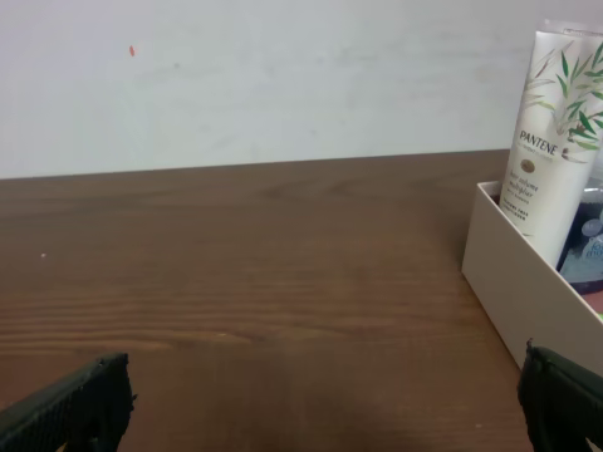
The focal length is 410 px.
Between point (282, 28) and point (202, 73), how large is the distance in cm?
11.9

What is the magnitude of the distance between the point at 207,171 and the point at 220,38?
18.2 centimetres

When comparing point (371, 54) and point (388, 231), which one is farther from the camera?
point (371, 54)

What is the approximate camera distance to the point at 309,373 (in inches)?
11.52

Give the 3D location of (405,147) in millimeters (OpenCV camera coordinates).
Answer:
(155, -117, 605)

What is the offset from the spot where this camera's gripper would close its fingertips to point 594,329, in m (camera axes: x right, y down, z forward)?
(0.143, 0.018, 0.100)

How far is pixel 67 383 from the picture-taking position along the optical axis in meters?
0.076

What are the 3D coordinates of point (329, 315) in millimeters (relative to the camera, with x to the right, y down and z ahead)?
(24, 75, 340)

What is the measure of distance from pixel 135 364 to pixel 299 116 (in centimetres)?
39.1

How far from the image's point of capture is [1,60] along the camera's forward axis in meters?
0.529

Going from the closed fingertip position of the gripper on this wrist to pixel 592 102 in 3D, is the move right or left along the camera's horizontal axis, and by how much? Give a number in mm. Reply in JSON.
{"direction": "right", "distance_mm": 161}

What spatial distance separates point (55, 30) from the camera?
1.677 feet

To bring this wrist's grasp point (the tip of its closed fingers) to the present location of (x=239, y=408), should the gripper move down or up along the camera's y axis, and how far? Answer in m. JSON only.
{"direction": "down", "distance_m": 0.088}

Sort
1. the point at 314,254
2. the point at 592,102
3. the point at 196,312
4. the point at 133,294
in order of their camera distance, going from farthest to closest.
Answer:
the point at 314,254 → the point at 133,294 → the point at 196,312 → the point at 592,102

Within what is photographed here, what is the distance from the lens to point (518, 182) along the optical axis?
27.8cm

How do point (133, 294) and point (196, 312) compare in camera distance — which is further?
point (133, 294)

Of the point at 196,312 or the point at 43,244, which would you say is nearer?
the point at 196,312

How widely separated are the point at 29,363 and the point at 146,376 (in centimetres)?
9.7

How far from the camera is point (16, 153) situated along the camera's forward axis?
0.597 metres

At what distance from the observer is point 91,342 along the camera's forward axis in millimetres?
332

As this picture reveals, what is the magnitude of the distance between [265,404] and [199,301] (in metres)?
0.124

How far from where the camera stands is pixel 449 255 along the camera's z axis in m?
0.399

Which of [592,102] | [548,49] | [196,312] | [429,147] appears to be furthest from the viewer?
[429,147]

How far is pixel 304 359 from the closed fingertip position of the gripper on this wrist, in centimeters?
21.8

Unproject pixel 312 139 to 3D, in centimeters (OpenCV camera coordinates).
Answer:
(1.6, -12.5, 59.6)

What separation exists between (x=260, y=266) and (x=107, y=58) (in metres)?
0.354

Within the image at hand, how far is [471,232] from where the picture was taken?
344 millimetres
